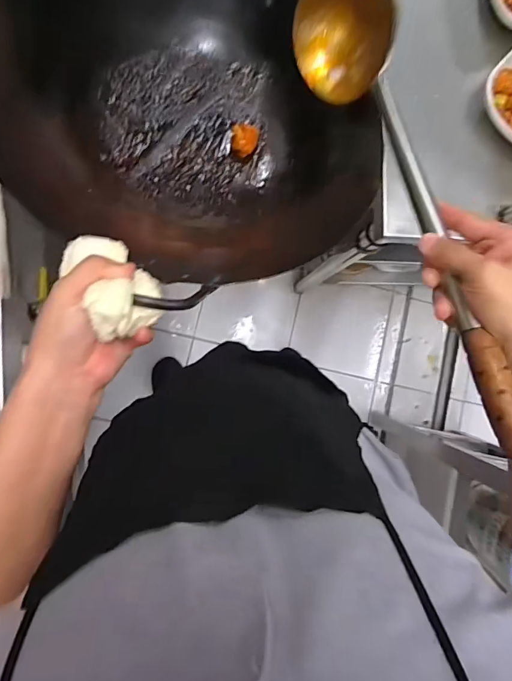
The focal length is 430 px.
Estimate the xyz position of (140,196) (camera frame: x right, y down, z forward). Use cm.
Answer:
(-13.8, -17.6, 50.3)

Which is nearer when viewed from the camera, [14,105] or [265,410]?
[14,105]

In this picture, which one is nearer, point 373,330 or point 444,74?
point 444,74

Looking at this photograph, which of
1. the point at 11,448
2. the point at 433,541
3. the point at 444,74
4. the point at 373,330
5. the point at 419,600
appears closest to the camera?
the point at 419,600

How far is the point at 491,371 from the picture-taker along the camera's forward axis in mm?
327

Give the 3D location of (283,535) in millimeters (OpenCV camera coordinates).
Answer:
(16, 110, 260)

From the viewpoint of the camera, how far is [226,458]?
1.857 feet

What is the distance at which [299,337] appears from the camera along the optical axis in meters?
1.347

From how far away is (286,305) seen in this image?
4.373ft

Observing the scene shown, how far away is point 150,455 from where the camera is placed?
572 millimetres

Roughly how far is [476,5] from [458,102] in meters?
0.134

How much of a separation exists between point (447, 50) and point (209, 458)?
62.4 centimetres

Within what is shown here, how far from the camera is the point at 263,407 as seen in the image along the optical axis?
0.568 metres

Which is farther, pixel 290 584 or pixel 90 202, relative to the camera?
pixel 90 202

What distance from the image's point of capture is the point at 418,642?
0.691 ft

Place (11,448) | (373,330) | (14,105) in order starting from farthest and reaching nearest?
(373,330) > (14,105) > (11,448)

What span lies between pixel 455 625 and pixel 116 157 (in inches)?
20.85

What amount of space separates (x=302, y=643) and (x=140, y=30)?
0.638 meters

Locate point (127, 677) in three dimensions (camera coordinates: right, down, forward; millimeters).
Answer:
(-52, 136, 194)

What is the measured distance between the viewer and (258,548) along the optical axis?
0.250 metres

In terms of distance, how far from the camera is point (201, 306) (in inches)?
50.94

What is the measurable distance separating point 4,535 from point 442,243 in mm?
404

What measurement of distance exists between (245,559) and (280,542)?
0.077 feet
